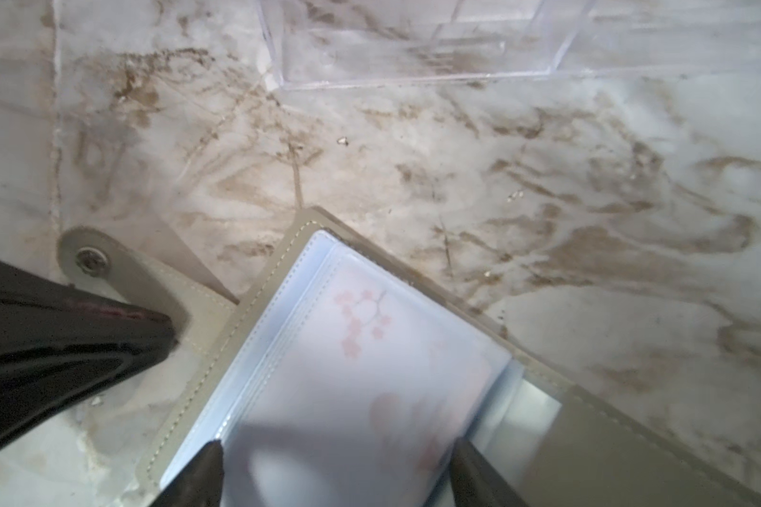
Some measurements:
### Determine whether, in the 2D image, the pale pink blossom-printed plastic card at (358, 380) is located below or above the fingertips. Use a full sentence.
The pale pink blossom-printed plastic card at (358, 380) appears above the fingertips in the 2D image.

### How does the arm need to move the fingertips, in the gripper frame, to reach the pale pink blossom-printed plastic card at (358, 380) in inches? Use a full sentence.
The three-part move needed to put the fingertips on the pale pink blossom-printed plastic card at (358, 380) is 0.2 in to the right, 0.7 in up and 0.5 in forward.

